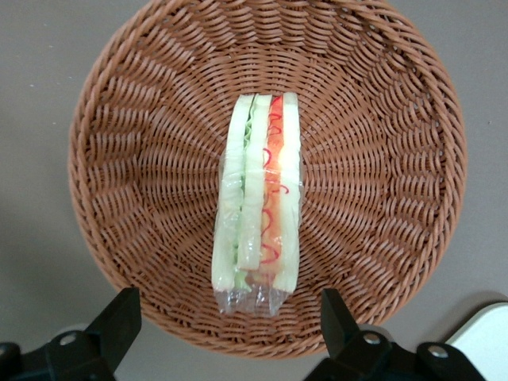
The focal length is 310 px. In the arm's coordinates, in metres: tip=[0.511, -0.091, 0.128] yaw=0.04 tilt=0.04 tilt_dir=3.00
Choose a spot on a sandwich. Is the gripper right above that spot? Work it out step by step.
Sandwich: pixel (257, 202)
Going straight down, the gripper lands at: (233, 293)
Error right in the picture ~ 0.013 m
Error up in the picture ~ 0.045 m
Picture right, in the arm's axes = (cos(yaw), sin(yaw)) = (cos(0.04), sin(0.04)) = (0.999, 0.040)
Picture up, in the arm's axes = (-sin(yaw), cos(yaw)) = (-0.040, 0.999)
Move = error right * picture right + error up * picture up = 0.013 * (0.999, 0.040) + 0.045 * (-0.040, 0.999) = (0.011, 0.045) m
Target = tip + move = (0.511, -0.091) + (0.011, 0.045) = (0.522, -0.046) m
Distance to move = sqrt(0.011**2 + 0.045**2) = 0.046 m
Lined up (within 0.02 m)? 0.046 >= 0.02, so no
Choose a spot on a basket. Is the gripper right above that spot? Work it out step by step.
Basket: pixel (118, 143)
Going straight down, the gripper lands at: (233, 293)
Error right in the picture ~ -0.102 m
Error up in the picture ~ 0.080 m
Picture right, in the arm's axes = (cos(yaw), sin(yaw)) = (cos(0.04), sin(0.04)) = (0.999, 0.040)
Picture up, in the arm's axes = (-sin(yaw), cos(yaw)) = (-0.040, 0.999)
Move = error right * picture right + error up * picture up = -0.102 * (0.999, 0.040) + 0.080 * (-0.040, 0.999) = (-0.105, 0.076) m
Target = tip + move = (0.511, -0.091) + (-0.105, 0.076) = (0.406, -0.015) m
Distance to move = sqrt((-0.105)**2 + 0.076**2) = 0.130 m
Lined up (within 0.02 m)? 0.130 >= 0.02, so no
